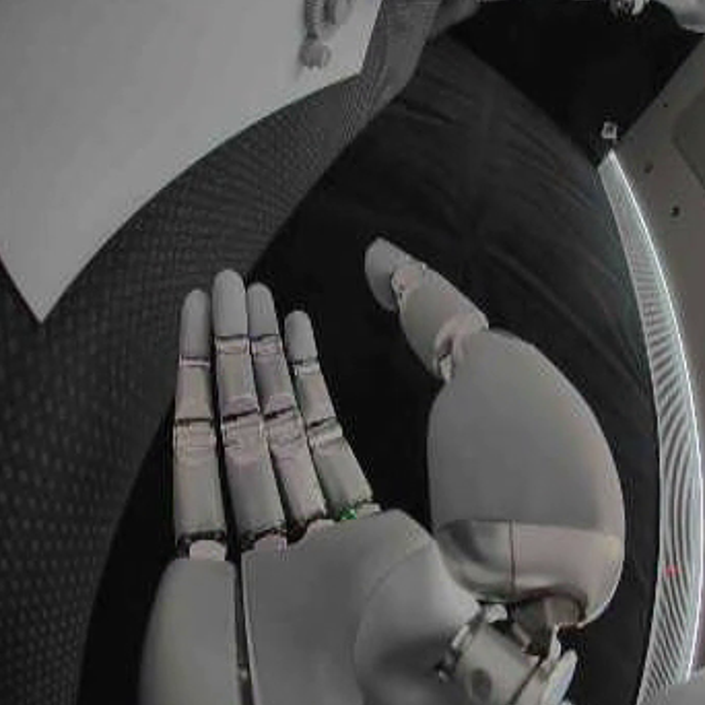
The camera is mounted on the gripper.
The depth of the surface at column 264, row 200 is 10.5 inches.
The distance between the lens and the surface at column 196, row 238 is 7.4 inches.
Between the surface at column 190, row 209 and the surface at column 231, row 225, the lens is nearest to the surface at column 190, row 209.
In this image, the depth of the surface at column 310, row 143 is roughly 11.7 inches.
The surface at column 143, row 392 appears at a camera distance of 7.5 inches.
